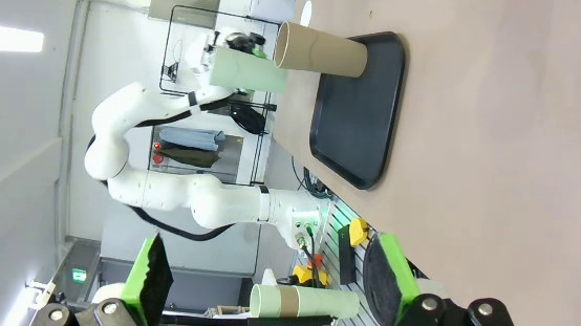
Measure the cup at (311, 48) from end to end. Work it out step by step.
Real size: about 16.7 cm
Opposite edges: (277, 44), (366, 55)
Apparent size = sqrt((366 - 277)^2 + (55 - 44)^2) = 90 px
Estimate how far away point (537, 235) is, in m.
0.28
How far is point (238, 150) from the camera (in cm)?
461.1
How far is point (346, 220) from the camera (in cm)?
97.1
